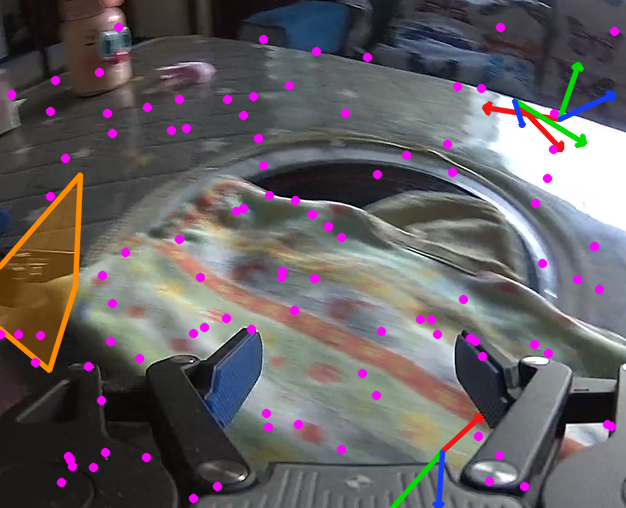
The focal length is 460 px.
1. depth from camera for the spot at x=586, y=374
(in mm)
~183 millimeters
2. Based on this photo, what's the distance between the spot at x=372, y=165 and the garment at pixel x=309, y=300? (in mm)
~170 millimeters
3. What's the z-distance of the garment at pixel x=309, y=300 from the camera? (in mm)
~220 millimeters
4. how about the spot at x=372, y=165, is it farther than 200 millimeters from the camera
yes
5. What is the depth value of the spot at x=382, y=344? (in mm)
~193 millimeters
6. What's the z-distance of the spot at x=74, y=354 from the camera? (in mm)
~212 millimeters
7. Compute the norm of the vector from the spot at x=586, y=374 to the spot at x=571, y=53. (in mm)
~1559 millimeters
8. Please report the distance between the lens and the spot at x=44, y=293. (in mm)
~243 millimeters
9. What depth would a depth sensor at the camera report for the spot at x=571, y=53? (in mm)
~1311 millimeters
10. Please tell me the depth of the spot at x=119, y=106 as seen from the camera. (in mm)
~471 millimeters
